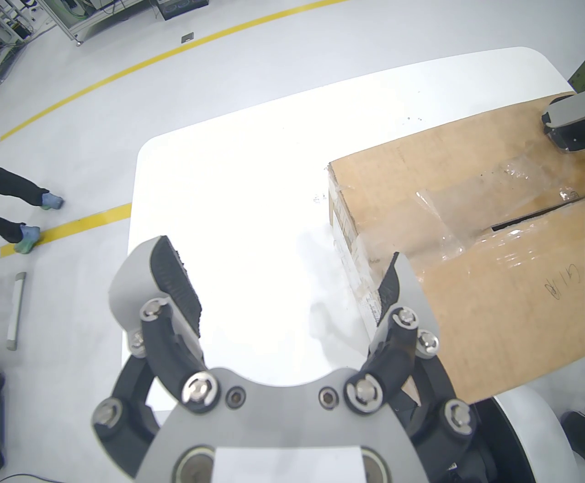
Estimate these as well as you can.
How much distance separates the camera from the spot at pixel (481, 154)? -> Its depth is about 0.7 feet.
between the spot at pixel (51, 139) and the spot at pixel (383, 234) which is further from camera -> The spot at pixel (51, 139) is deeper.
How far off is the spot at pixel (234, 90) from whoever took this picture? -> About 4.7 feet from the camera.
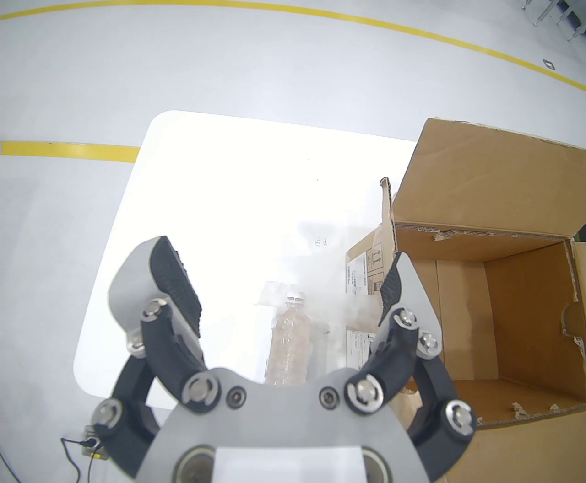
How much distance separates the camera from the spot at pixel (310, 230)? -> Its depth is about 1.4 feet.
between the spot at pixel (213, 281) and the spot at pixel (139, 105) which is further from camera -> The spot at pixel (139, 105) is deeper.
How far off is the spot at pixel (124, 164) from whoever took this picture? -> About 3.7 feet from the camera.
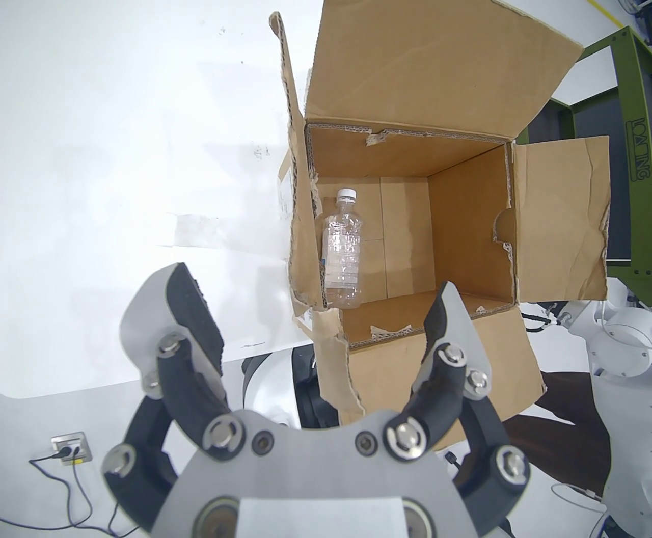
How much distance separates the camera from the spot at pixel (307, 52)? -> Its depth is about 1.3 feet.
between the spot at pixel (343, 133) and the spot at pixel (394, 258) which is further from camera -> The spot at pixel (394, 258) is deeper.
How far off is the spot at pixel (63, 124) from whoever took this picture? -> About 0.9 feet from the camera.
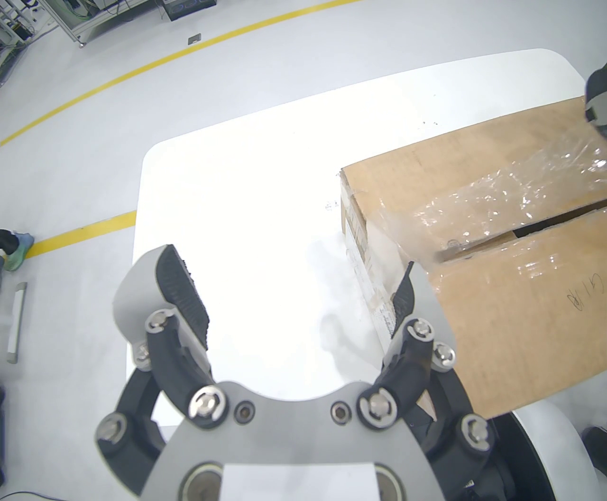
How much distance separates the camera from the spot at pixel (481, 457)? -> Its depth is about 0.2 feet.
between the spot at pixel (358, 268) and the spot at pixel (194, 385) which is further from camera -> The spot at pixel (358, 268) is deeper.
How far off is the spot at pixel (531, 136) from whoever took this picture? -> About 0.7 feet from the camera.
